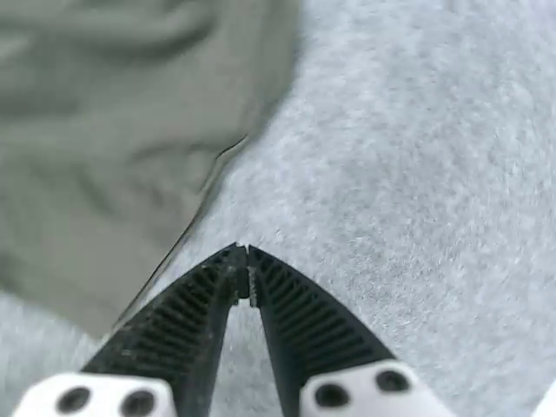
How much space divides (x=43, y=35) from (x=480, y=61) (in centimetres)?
26.7

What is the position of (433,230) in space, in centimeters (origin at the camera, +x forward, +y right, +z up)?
(29.3, 11.8, -2.0)

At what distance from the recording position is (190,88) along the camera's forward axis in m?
0.216

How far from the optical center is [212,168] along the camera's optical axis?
0.752 feet

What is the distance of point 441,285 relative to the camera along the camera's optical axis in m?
0.306

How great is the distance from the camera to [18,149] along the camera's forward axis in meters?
0.197

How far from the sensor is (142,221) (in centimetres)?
22.4

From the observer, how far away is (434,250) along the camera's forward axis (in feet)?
0.976

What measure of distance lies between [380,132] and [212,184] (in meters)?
0.117

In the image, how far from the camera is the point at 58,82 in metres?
0.196

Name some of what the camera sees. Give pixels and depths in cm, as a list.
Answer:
- shirt [104,129]: 20.7 cm

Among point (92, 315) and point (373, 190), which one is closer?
point (92, 315)

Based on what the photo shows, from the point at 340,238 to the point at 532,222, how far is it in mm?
175

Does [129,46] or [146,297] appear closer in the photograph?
[129,46]

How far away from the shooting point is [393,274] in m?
0.290

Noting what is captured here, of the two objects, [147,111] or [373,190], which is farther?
[373,190]

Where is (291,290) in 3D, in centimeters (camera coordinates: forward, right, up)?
(11.0, 0.5, -2.4)

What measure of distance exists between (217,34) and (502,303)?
0.305 meters
